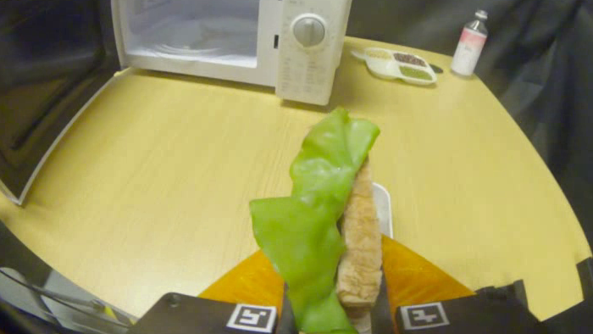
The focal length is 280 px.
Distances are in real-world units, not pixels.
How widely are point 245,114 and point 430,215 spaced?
0.285m

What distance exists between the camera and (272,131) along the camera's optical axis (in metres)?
0.358

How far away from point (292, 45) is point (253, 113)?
122mm

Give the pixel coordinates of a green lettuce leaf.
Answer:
[309, 209]

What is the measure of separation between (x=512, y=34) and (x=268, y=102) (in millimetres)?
727

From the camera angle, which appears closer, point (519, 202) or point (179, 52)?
point (519, 202)

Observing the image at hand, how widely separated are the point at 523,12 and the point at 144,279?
0.983 m

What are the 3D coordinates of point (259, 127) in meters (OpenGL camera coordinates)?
(-0.050, 0.059, -0.361)

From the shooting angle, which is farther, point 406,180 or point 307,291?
point 406,180

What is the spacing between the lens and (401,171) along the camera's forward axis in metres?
0.320

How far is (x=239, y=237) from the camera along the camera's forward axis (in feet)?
0.811

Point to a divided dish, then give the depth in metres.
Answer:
(400, 65), 0.528 metres

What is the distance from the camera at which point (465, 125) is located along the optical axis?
1.311 ft

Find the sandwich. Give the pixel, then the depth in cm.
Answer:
(363, 235), 11.1 cm

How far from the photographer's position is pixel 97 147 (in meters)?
0.302

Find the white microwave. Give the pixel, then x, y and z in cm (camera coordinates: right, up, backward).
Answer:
[309, 23], at (1.2, 19.4, -28.6)

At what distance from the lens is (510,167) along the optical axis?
1.083 feet

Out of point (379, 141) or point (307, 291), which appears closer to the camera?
point (307, 291)

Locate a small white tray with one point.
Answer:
(386, 208)

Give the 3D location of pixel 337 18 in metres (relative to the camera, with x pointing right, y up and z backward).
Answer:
(0.046, 0.202, -0.280)

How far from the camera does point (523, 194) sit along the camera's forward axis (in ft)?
0.953

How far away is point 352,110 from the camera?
407mm

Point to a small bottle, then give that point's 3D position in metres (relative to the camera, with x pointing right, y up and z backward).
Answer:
[470,44], at (0.397, 0.305, -0.468)
